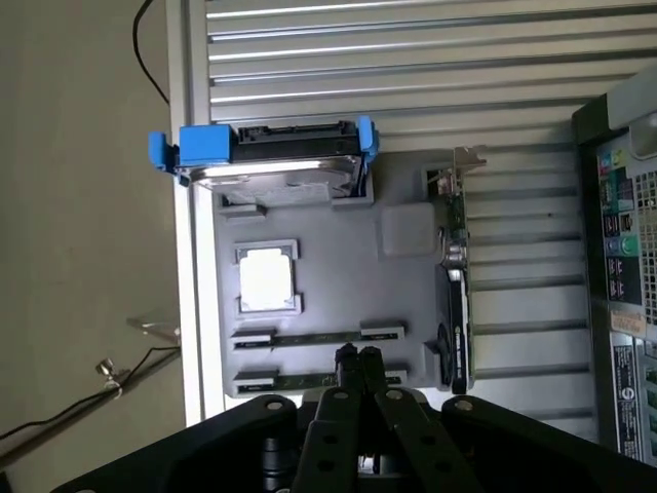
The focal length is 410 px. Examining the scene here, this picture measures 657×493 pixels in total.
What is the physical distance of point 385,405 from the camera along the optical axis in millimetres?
106

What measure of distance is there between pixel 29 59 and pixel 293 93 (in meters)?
1.389

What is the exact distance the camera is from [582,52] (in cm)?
35.6

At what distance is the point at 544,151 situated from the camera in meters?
0.357

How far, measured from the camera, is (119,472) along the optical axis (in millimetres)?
75

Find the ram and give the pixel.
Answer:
[309, 337]

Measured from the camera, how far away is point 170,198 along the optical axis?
1.248m

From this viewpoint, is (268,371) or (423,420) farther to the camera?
(268,371)

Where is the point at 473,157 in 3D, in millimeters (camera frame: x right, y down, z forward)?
(85, -54, 234)

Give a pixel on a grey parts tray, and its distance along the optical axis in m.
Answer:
[349, 278], 0.352 m

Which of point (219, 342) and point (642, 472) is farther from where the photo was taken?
point (219, 342)

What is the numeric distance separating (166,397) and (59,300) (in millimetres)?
455

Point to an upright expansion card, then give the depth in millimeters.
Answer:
[457, 298], 277 millimeters

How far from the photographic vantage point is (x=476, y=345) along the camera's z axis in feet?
1.174

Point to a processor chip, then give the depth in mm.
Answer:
[265, 280], 341 mm

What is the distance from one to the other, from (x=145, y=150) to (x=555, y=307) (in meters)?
1.238

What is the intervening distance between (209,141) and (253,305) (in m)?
0.171

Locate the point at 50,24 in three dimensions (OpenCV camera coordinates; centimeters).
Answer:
(-88.9, -72.9, 128.4)

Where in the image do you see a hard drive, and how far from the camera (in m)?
(272, 165), 0.212 m

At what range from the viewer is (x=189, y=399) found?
36.3cm

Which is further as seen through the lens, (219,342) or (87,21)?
(87,21)

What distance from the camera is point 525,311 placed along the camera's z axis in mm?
357
